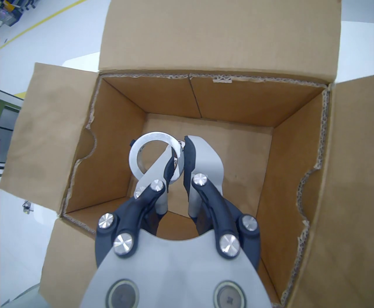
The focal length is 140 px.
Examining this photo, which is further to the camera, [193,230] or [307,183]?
[193,230]

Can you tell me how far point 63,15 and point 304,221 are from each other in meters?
3.17

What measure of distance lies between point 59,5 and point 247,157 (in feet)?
11.35

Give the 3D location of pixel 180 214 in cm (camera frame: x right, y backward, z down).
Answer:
(0.2, -29.8, 14.6)

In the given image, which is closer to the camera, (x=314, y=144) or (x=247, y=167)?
(x=314, y=144)

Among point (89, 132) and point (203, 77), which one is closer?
point (203, 77)

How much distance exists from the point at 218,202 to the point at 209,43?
0.553 feet

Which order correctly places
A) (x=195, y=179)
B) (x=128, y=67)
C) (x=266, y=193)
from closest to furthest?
(x=195, y=179) < (x=128, y=67) < (x=266, y=193)

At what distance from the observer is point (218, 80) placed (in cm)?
16.0

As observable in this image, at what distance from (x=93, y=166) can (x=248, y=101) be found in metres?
0.27

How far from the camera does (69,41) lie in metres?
1.63

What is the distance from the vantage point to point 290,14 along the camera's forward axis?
12.2 cm

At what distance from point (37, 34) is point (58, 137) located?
316.2cm

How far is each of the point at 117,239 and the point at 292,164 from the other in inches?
7.82

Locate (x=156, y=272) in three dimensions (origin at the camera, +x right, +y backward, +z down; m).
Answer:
(-0.008, -0.049, 0.046)

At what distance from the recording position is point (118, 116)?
10.70 inches

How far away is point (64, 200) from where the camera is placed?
0.20 meters

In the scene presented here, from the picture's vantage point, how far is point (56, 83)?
0.705 ft

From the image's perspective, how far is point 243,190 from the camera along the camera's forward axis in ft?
0.88

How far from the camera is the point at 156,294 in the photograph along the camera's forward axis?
4.3 centimetres

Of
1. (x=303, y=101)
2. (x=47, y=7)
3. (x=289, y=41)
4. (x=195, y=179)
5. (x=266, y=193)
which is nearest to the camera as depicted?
(x=195, y=179)

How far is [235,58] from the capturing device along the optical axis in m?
0.14

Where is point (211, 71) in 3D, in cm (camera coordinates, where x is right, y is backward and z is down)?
(3.6, -15.4, -8.6)
